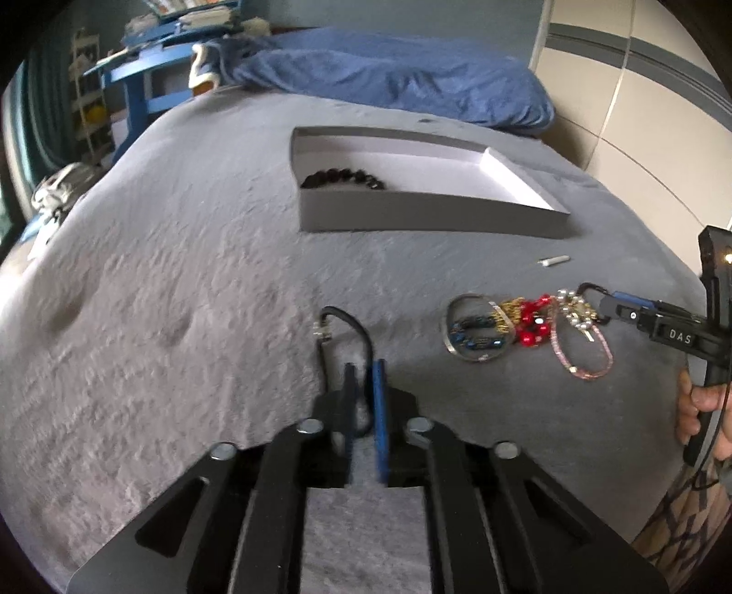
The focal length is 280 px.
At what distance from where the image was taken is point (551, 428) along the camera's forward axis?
12.0cm

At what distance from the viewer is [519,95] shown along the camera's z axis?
0.724 meters

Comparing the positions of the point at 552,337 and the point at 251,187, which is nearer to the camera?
the point at 552,337

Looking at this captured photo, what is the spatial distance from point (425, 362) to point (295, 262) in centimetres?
10.5

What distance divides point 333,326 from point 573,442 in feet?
0.511

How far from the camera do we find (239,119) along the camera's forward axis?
43.9 centimetres

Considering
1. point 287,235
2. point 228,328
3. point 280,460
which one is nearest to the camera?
point 280,460

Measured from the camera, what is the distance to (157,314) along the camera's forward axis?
0.136 metres

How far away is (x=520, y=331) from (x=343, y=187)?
20.3cm

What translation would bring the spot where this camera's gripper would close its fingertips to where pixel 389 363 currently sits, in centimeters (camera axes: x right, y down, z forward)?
(1.2, -0.4, 1.0)

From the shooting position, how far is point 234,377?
0.122 metres

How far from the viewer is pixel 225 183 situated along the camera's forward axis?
245 mm

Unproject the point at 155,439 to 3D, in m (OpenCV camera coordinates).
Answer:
(-0.096, 0.063, 0.090)

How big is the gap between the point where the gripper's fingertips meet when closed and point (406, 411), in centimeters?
4.4

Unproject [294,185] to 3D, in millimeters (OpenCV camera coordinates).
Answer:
(-70, -115, 254)

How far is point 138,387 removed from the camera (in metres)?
0.104

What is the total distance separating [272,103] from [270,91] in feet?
0.817

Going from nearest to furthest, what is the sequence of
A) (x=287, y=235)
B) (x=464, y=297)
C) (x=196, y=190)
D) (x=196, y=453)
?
(x=196, y=453) < (x=464, y=297) < (x=287, y=235) < (x=196, y=190)

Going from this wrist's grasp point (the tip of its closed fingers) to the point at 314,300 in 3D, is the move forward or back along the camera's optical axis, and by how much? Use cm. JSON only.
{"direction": "forward", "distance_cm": 3.1}

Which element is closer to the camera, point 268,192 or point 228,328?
point 228,328

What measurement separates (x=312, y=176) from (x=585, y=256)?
1.061 ft

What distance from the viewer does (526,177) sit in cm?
30.5

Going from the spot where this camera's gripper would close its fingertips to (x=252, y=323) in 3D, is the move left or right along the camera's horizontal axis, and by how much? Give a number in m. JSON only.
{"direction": "left", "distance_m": 0.061}

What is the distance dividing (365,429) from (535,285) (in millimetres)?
179

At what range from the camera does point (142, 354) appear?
4.59 inches

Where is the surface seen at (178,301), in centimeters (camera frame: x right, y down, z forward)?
(-11.6, -0.1, 14.6)

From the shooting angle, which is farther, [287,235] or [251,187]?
[251,187]
